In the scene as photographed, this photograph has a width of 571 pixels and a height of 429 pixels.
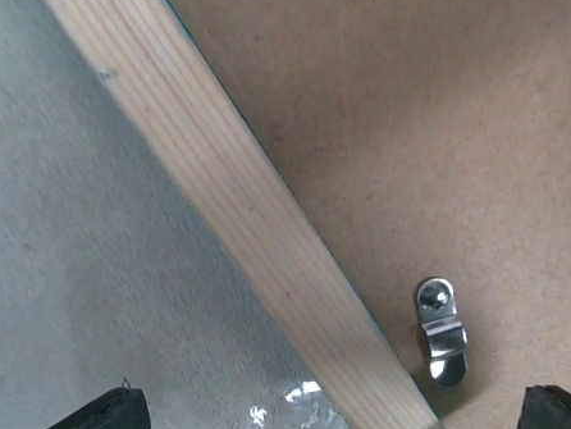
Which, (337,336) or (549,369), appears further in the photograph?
(549,369)

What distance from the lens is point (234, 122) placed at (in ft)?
0.271

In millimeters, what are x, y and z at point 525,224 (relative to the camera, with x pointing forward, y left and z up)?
(106, -53, -2)

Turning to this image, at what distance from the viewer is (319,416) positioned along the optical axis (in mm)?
110

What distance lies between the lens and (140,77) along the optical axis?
0.079m

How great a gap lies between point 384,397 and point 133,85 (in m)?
0.071

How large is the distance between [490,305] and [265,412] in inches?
2.20

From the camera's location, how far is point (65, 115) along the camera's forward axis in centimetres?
9.4

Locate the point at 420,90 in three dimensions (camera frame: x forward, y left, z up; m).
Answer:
(0.100, -0.027, 0.025)

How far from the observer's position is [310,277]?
8.8 centimetres

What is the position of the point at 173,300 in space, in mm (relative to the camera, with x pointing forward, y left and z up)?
(102, 22, -17)

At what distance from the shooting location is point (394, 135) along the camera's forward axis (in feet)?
0.332

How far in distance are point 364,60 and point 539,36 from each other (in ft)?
0.120

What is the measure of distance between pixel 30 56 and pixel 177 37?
0.031m

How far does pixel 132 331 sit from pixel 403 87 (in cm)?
7.3

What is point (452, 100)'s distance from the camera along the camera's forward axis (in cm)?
10.1

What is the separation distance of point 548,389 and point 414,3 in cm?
7.6

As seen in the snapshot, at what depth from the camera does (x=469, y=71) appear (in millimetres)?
100

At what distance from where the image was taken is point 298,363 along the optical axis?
0.352ft
